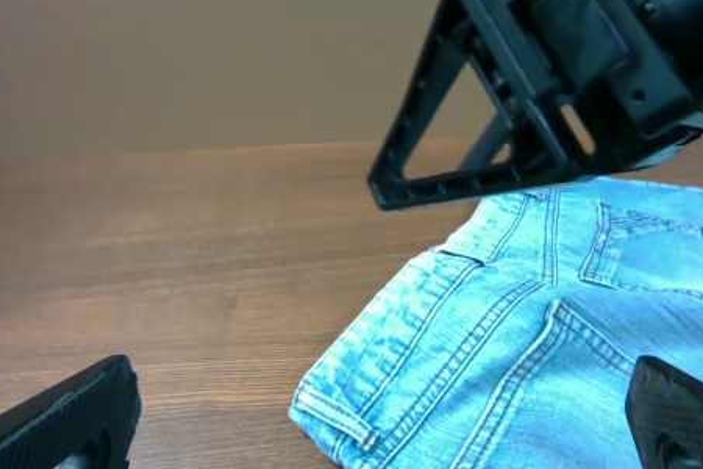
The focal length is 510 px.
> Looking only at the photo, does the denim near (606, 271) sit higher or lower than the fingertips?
higher
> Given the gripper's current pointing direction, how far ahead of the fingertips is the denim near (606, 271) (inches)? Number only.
10.0
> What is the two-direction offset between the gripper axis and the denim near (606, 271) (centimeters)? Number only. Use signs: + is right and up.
[16.8, -14.6]
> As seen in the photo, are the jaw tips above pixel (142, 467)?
yes
